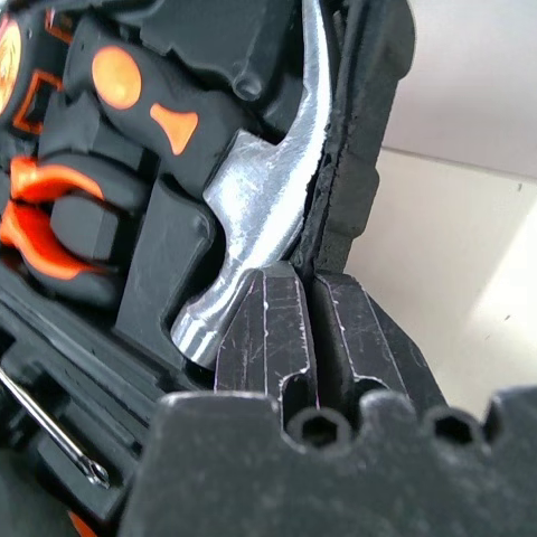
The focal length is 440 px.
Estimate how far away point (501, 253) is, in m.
0.132
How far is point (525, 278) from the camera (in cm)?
12.6
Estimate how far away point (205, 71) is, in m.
0.132
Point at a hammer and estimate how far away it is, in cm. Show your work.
Pixel: (264, 213)
Opposite edges: (180, 351), (329, 60)
Apparent span = sqrt((329 - 180)^2 + (351 - 60)^2) = 327 px
Physical span: about 8.4 cm
Depth = focal length * physical span / apparent span = 440 * 8.4 / 327 = 11.3 cm
